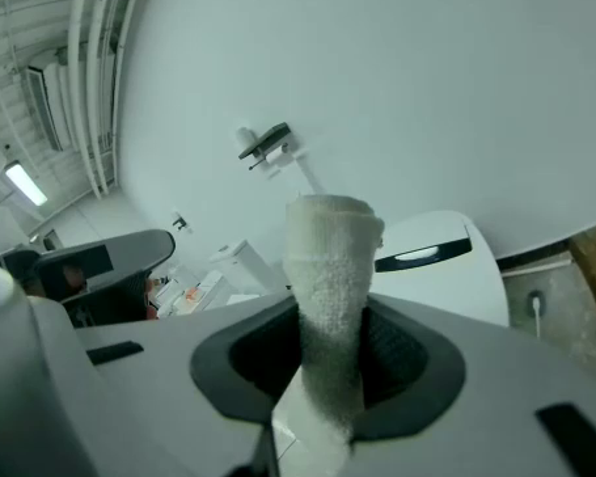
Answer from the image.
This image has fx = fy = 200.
Operator: How far do you reckon the surface at (x=440, y=253) is from the cloth at pixel (x=330, y=258)?
(a) 20.9 inches
(b) 12.9 inches
Robot: a
Operator: How far away does the cloth at pixel (x=330, y=258) sit from the point where this was shot?
(a) 1.8 inches
(b) 1.0 inches
(c) 6.2 inches
(d) 3.4 inches
Robot: d
Operator: Taking depth into account, what's the distance between the surface at (x=241, y=215) and the surface at (x=501, y=218)?
(a) 57.7 inches
(b) 84.6 inches
Robot: a
Operator: At what distance from the camera does the surface at (x=501, y=218) appear?
(a) 9.8 inches
(b) 21.3 inches
Robot: b
Operator: What's the depth of the surface at (x=228, y=68) in this frame?
(a) 10.3 inches
(b) 27.9 inches
(c) 16.9 inches
Robot: b
Operator: how far away is the surface at (x=294, y=266) from the surface at (x=419, y=50)
(a) 56.0 inches
(b) 28.3 inches
(c) 110.9 inches
(d) 14.3 inches
Robot: b
Operator: distance camera the surface at (x=419, y=50)
(a) 25.5 inches
(b) 13.9 inches
Robot: b
Operator: the surface at (x=294, y=266) or the surface at (x=241, y=215) nearer to camera
(a) the surface at (x=294, y=266)
(b) the surface at (x=241, y=215)
Robot: a
